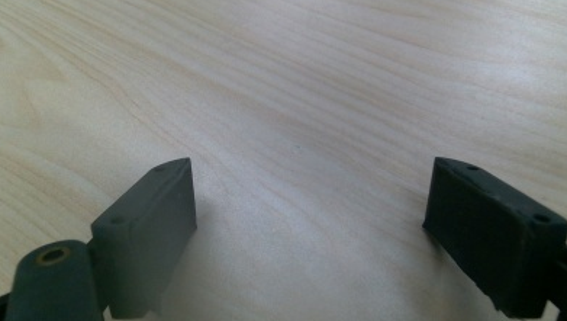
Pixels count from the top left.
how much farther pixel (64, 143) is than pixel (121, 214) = 2.2 inches
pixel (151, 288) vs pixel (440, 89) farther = pixel (440, 89)
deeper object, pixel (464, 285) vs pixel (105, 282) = pixel (464, 285)
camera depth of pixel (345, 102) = 5.0 inches
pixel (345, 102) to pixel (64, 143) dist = 4.3 inches
